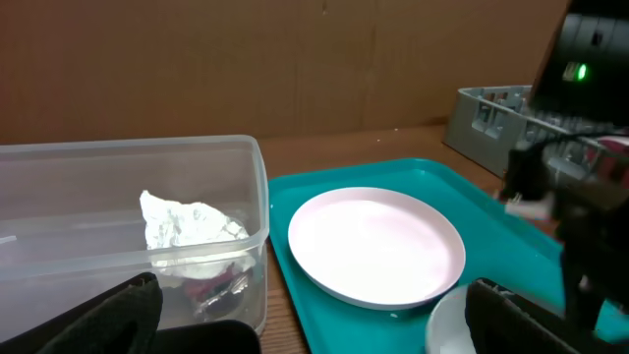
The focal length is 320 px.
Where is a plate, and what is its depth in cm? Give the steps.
Location: (378, 245)
Edges: (288, 230), (464, 266)
Span in the image = sqrt((464 - 288)^2 + (266 - 230)^2) = 180 px
Actual span ≈ 18.3 cm
Distance = focal length * actual span / span in the image = 320 * 18.3 / 180 = 32.5 cm
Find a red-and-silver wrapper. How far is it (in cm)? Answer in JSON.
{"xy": [212, 285], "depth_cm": 22.3}
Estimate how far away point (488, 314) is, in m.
0.084
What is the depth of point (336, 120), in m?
0.642
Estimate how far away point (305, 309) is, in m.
0.285
